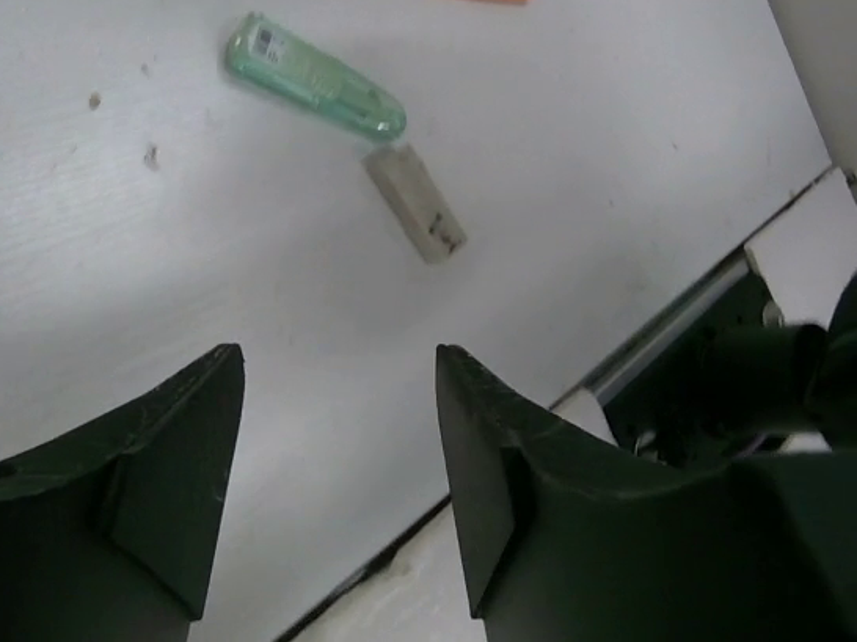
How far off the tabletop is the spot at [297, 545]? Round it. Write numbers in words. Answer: Zero inches
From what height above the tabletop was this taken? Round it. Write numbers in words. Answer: Nine inches
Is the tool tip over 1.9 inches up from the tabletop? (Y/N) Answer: Y
